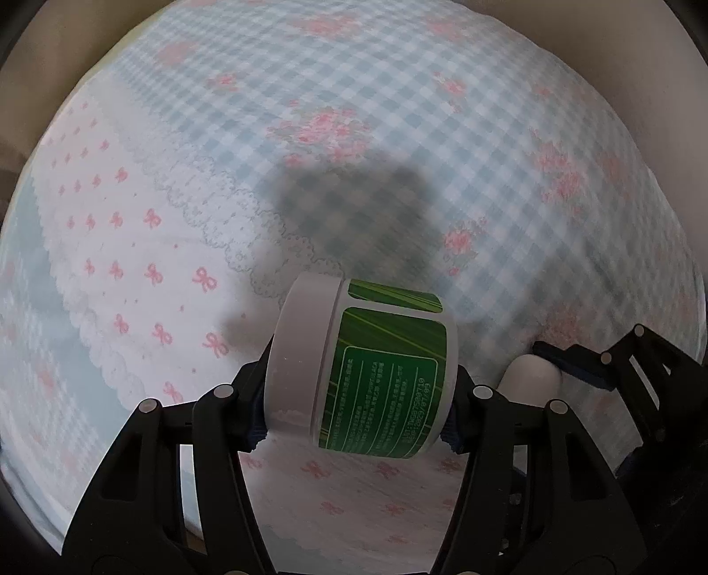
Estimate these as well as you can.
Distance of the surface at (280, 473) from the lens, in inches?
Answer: 4.7 inches.
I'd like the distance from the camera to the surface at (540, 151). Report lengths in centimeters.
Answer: 13.9 centimeters.
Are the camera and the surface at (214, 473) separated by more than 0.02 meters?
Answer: Yep.
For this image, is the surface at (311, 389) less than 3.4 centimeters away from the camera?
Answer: Nope.
